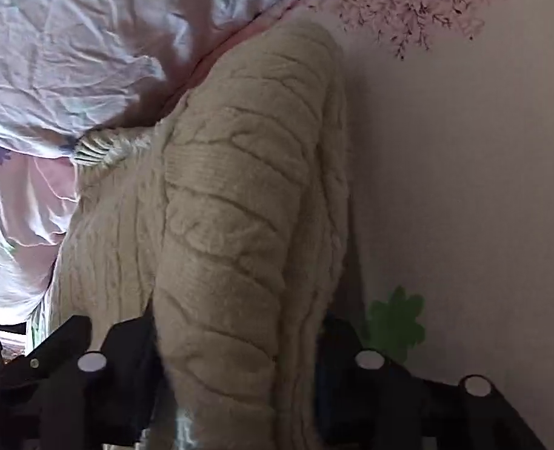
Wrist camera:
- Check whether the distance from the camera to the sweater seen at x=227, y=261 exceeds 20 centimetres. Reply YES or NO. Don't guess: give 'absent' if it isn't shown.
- NO.
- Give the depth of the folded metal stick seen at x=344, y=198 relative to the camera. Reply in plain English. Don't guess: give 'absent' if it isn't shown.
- absent
